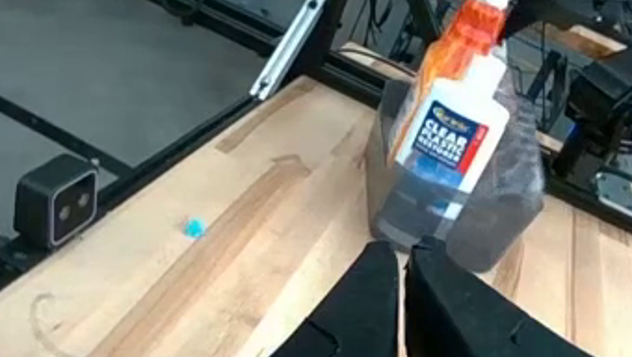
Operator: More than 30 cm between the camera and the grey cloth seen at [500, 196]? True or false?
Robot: True
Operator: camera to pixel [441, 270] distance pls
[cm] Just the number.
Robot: 9.1
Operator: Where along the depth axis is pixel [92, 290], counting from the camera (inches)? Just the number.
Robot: 15.7
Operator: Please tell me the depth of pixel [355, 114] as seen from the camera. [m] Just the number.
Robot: 0.737
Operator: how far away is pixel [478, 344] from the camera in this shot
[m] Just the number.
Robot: 0.067
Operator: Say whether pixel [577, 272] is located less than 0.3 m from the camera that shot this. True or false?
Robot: False
